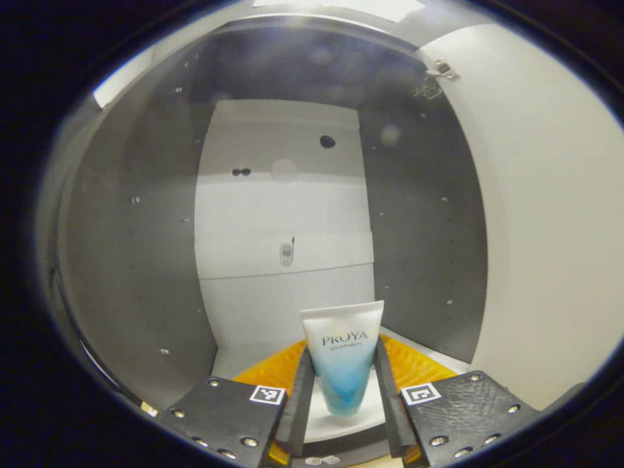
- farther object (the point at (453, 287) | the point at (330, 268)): the point at (330, 268)
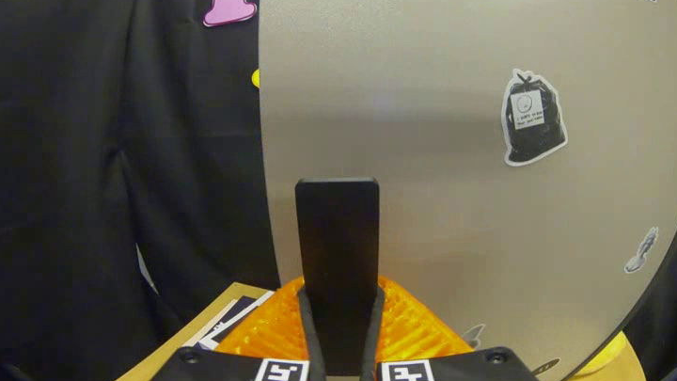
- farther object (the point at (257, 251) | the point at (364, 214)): the point at (257, 251)
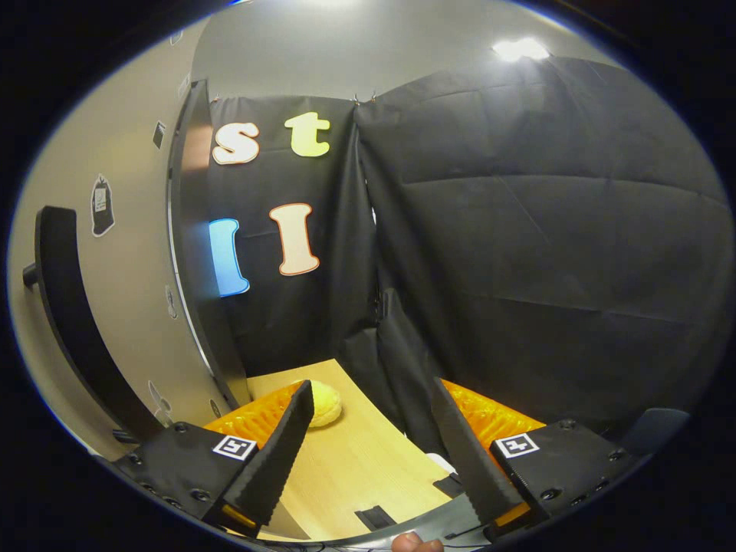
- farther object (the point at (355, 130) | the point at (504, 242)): the point at (355, 130)
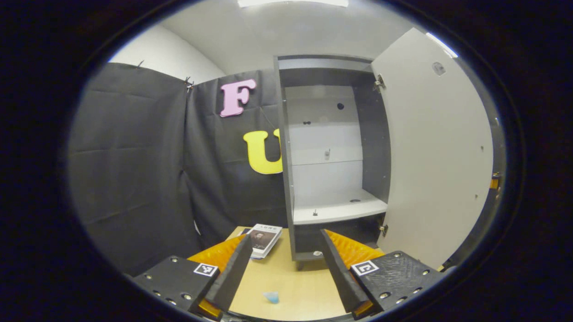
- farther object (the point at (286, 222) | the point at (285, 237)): the point at (286, 222)
